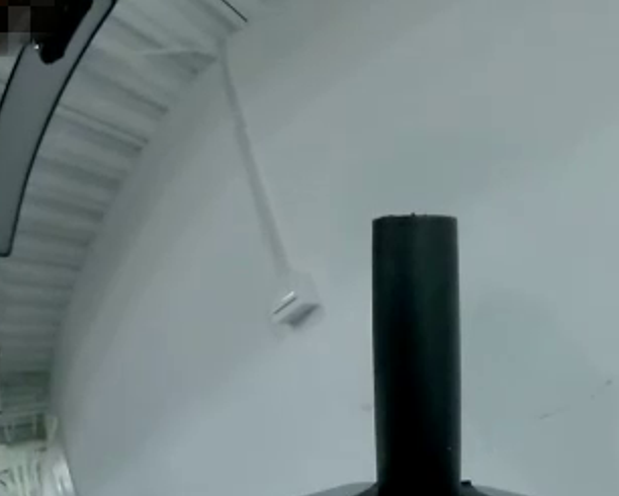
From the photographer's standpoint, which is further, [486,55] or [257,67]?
[257,67]

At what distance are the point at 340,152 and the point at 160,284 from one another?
76.1cm

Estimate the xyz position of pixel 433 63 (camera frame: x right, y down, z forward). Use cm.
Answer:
(23.6, -41.7, 61.2)

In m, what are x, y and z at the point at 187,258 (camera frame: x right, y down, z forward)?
(-0.377, 0.022, 0.993)

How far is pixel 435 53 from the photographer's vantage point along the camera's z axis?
0.618 metres

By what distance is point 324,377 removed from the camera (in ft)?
1.858

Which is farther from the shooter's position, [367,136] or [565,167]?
[367,136]

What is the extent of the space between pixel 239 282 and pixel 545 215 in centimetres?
68.3

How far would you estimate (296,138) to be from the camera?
2.629 feet

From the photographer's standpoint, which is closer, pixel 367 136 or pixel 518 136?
pixel 518 136

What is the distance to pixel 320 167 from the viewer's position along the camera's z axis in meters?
0.717

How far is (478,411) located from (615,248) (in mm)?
339

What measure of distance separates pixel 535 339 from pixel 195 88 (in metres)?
1.556

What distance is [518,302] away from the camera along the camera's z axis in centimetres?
37.5

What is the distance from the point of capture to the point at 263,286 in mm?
732

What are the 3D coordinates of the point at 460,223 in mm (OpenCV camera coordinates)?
(244, -50, 473)

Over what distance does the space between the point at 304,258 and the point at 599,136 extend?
60.7 centimetres

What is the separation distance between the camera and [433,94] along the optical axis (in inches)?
23.09

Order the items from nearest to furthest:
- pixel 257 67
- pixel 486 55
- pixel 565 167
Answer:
pixel 565 167, pixel 486 55, pixel 257 67

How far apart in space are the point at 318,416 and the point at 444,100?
67.8cm

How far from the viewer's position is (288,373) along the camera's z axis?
0.627 metres

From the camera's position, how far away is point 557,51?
1.460ft

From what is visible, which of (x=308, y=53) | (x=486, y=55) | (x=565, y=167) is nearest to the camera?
(x=565, y=167)
